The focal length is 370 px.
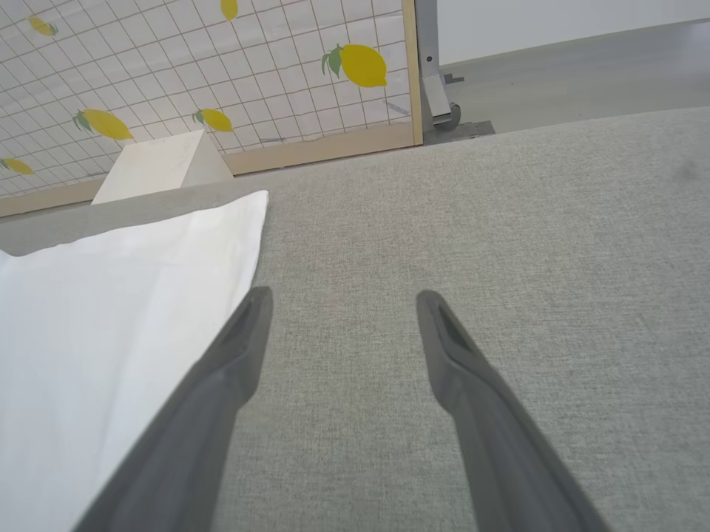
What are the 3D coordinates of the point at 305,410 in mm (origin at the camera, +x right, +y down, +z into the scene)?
(-23, 69, 172)

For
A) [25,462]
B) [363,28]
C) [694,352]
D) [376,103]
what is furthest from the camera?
[376,103]

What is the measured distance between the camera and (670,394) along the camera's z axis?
15.2 cm

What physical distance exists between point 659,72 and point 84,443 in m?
1.094

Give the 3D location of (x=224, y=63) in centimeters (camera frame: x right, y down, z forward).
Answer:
(-23.8, -37.3, 64.8)

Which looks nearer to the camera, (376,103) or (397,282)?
(397,282)

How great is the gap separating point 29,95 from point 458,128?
0.902 metres

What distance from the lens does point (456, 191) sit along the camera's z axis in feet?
0.805

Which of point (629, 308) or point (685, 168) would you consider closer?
point (629, 308)

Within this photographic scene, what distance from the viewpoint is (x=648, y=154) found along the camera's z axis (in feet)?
0.772

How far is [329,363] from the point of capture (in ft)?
0.605

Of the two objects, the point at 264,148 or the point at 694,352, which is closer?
the point at 694,352

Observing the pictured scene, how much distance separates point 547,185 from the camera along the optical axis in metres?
0.233

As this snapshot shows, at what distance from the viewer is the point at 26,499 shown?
17.1cm

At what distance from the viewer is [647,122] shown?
25.7 cm

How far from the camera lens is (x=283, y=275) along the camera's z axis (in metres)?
0.225

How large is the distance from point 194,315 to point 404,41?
23.59 inches

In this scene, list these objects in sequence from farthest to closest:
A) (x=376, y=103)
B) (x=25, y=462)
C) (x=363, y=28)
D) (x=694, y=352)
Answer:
1. (x=376, y=103)
2. (x=363, y=28)
3. (x=25, y=462)
4. (x=694, y=352)

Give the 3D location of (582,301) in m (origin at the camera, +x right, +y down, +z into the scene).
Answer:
(0.109, 0.017, 0.181)

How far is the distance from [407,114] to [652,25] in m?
0.519

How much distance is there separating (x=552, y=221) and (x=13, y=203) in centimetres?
133.2

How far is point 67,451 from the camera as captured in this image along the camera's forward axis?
182 millimetres

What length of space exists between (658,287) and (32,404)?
1.145 feet
